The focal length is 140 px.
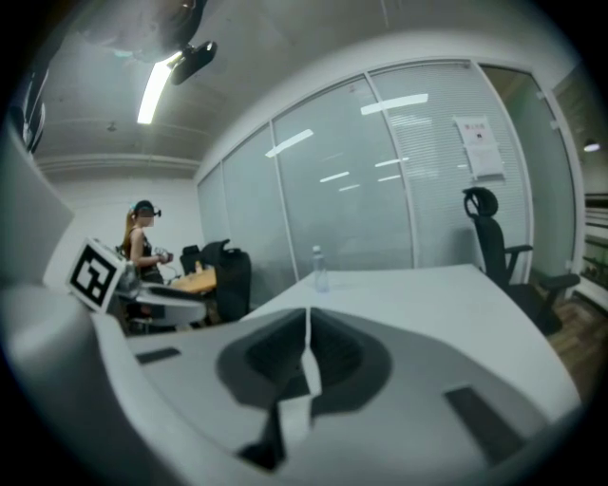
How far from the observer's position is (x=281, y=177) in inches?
54.47

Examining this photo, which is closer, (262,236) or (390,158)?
(390,158)

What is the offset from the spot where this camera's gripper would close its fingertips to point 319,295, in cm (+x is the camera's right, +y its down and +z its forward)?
(6.4, 21.1, 55.1)

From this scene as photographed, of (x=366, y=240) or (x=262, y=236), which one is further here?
(x=262, y=236)

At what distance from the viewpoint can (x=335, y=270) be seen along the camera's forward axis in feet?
4.12

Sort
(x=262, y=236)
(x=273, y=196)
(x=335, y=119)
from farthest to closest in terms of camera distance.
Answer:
(x=262, y=236)
(x=273, y=196)
(x=335, y=119)

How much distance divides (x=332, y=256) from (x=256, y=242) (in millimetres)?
998

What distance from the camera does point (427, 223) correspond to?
2.745ft

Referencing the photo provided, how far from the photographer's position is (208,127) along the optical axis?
2.04 meters

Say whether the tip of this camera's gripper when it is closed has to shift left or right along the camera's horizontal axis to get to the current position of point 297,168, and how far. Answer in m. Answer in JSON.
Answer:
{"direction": "left", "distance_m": 0.088}

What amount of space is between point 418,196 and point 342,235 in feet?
2.16

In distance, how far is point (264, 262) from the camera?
1.71 metres

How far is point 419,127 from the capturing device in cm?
72.0

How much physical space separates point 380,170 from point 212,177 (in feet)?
8.45

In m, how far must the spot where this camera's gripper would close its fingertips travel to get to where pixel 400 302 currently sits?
0.53

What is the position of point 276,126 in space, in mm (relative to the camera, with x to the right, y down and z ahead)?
(-341, -1265, 1317)

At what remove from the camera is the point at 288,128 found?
4.113 ft

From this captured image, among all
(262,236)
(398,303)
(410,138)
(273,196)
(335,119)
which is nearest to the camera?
(398,303)

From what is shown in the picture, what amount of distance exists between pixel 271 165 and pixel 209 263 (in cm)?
117.9

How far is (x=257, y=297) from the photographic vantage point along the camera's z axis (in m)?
1.93

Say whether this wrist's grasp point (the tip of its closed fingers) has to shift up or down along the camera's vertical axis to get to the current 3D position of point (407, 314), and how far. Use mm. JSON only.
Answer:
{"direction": "down", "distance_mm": 188}

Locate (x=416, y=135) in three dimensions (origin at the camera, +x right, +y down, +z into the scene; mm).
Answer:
(796, -773, 748)

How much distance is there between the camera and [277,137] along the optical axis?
4.374 feet

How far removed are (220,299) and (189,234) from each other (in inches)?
94.30

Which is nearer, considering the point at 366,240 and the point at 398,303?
the point at 398,303

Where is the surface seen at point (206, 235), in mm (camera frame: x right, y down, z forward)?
(-2010, -98, 2495)

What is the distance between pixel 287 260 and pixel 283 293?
0.79 metres
